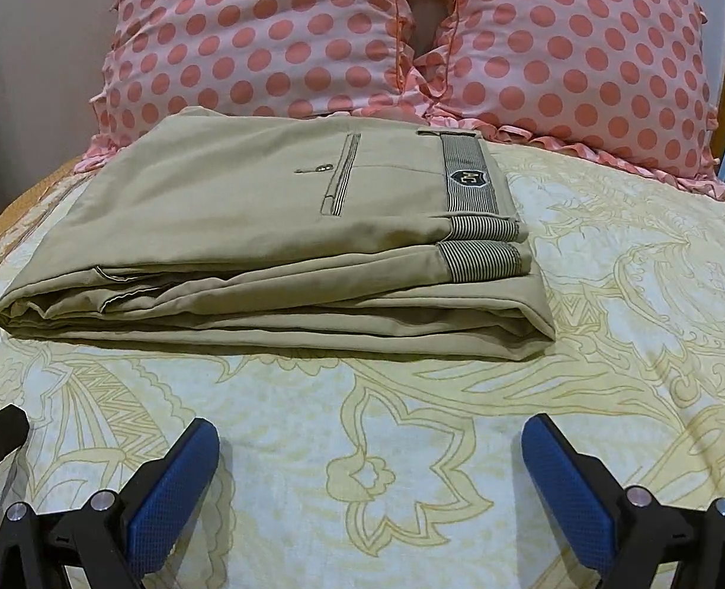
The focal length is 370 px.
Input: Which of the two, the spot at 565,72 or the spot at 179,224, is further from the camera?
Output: The spot at 565,72.
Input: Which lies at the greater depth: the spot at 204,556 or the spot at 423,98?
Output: The spot at 423,98.
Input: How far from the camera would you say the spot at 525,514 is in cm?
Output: 8.2 centimetres.
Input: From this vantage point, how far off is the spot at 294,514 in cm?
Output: 8.6 centimetres.
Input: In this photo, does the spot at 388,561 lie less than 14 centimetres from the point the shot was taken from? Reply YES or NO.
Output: YES.
